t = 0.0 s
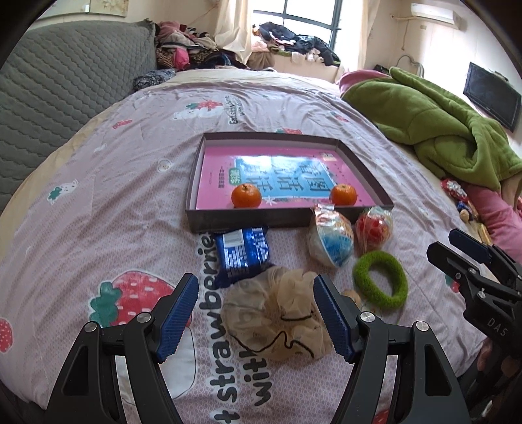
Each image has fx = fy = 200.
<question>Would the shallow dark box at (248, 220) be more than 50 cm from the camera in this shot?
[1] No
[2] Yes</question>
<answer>1</answer>
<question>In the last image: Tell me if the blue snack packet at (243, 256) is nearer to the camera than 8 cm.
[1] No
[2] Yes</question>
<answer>1</answer>
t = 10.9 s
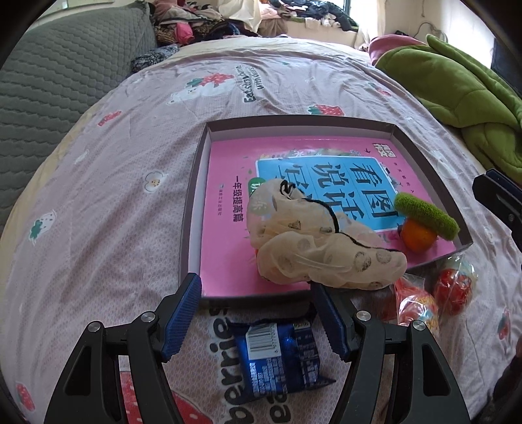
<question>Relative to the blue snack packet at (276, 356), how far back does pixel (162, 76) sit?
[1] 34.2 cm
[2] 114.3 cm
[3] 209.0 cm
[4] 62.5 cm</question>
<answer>1</answer>
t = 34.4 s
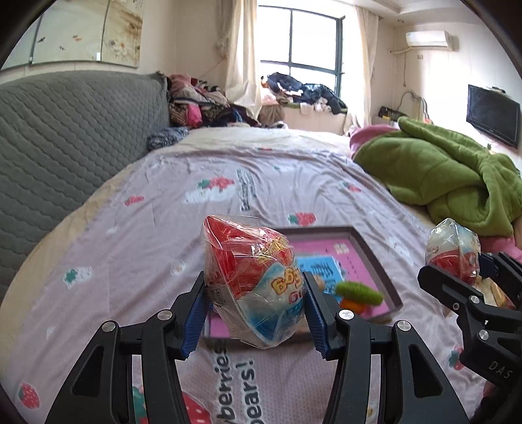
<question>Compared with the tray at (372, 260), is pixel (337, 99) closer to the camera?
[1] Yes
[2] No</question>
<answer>2</answer>
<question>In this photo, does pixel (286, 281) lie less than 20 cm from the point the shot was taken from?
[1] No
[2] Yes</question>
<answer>2</answer>
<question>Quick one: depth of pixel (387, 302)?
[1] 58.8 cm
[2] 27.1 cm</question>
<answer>2</answer>
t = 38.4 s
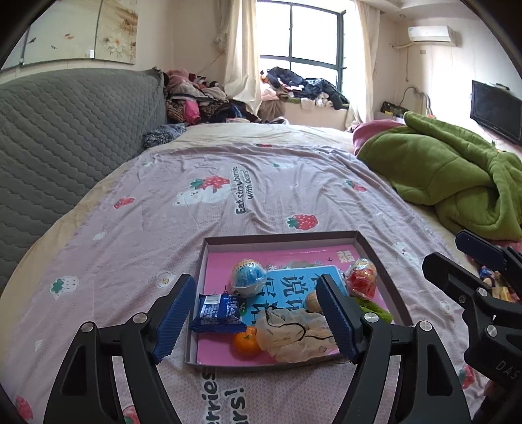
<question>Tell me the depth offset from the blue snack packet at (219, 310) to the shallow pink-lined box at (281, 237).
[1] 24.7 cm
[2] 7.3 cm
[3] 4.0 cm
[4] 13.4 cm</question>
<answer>4</answer>
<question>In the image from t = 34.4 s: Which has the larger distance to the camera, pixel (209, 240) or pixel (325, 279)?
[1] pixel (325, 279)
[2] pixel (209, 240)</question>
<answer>1</answer>
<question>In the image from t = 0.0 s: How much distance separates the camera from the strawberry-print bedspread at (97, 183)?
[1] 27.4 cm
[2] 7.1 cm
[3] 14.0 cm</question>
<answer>1</answer>
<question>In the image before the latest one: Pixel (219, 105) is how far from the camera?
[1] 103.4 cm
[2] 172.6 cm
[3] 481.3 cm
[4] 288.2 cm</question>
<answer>2</answer>
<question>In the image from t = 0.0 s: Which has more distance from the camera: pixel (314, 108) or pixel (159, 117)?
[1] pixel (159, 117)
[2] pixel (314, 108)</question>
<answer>2</answer>
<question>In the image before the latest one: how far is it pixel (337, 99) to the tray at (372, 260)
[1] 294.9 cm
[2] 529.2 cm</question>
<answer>1</answer>
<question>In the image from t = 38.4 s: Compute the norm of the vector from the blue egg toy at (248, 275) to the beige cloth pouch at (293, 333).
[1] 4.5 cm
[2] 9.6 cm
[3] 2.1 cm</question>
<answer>2</answer>
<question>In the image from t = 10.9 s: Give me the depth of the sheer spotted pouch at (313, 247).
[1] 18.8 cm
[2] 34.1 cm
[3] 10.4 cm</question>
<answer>3</answer>
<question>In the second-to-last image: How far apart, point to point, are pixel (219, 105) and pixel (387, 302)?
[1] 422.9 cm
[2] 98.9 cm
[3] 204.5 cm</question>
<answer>3</answer>
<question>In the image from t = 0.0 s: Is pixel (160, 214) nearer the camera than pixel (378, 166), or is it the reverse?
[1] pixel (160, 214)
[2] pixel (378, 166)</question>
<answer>1</answer>
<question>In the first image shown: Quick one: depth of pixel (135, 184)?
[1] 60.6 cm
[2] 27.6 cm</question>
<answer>2</answer>
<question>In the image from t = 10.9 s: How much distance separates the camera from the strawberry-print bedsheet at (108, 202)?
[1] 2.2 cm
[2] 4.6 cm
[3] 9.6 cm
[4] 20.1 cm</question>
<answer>4</answer>
